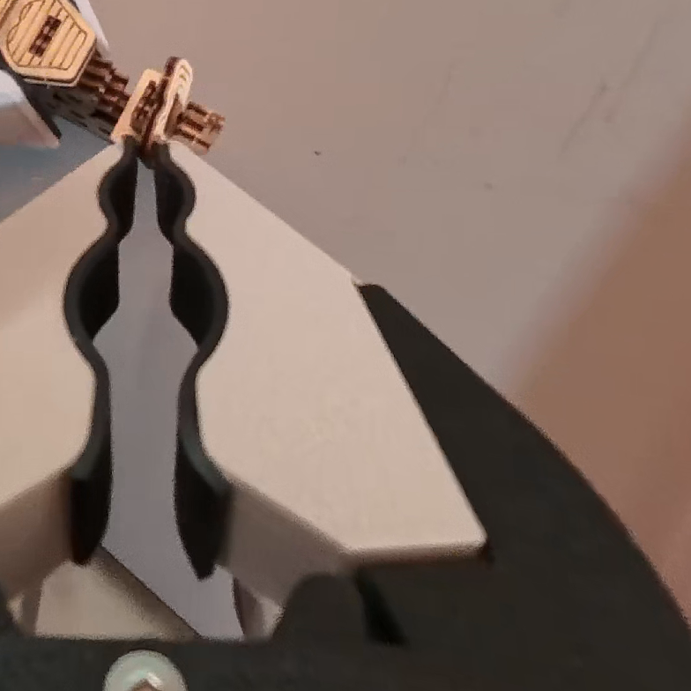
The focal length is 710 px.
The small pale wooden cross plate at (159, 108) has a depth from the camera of 0.139 m.
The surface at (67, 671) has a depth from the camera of 0.053 m.
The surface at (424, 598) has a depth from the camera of 0.069 m.
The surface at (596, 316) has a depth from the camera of 0.221 m.
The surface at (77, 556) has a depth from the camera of 0.077 m.
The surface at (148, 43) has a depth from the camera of 0.173 m.
